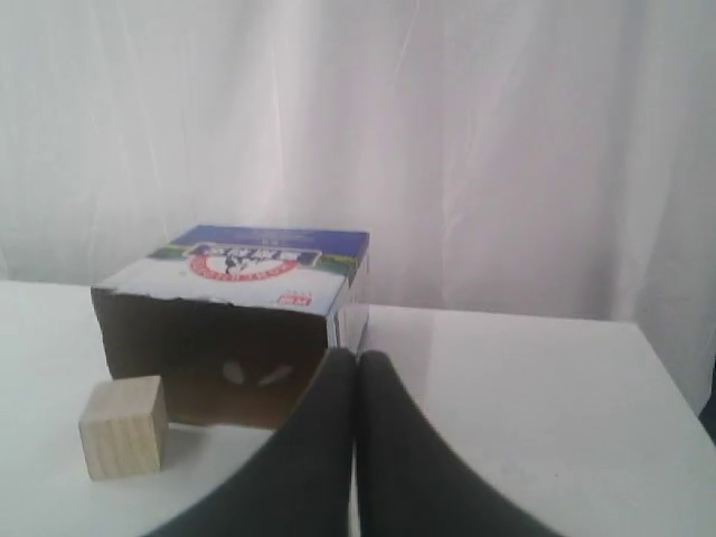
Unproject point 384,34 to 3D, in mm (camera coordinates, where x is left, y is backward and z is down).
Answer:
(-37, -735, -279)

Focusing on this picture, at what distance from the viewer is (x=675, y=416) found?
56.5cm

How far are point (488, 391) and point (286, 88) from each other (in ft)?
1.599

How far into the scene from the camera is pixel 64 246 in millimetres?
966

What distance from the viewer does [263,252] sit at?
640 mm

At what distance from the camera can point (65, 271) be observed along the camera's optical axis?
983 mm

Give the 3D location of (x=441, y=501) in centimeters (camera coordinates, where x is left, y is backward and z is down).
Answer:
(-1.0, -6.6, 3.0)

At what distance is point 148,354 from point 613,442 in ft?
1.533

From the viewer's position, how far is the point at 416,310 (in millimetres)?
787

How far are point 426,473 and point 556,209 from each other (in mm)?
772

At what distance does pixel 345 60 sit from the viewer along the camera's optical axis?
757mm

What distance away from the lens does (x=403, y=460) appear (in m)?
0.076

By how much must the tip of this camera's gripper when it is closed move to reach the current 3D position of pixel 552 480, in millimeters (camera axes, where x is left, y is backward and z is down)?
(-171, -366, 174)

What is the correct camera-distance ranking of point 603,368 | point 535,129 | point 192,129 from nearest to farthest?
point 603,368
point 535,129
point 192,129

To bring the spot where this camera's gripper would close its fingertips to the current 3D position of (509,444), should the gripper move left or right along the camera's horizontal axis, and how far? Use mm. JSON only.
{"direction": "right", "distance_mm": 146}

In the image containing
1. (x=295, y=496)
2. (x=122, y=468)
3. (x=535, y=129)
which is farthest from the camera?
(x=535, y=129)

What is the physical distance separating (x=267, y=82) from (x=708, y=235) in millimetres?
650

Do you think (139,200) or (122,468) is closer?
(122,468)

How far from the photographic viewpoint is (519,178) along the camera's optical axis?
0.781 meters

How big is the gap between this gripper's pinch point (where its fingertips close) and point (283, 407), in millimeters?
480

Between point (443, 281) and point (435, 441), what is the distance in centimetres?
78.4

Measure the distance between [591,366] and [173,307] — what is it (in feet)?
1.550

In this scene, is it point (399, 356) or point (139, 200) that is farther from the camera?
point (139, 200)

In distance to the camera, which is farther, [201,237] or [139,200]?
[139,200]

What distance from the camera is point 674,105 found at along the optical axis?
0.714 meters

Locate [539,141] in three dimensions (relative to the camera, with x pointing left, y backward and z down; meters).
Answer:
(-0.251, -0.758, -0.141)

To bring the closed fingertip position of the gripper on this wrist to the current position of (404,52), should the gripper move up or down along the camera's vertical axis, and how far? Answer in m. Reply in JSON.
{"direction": "up", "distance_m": 0.289}
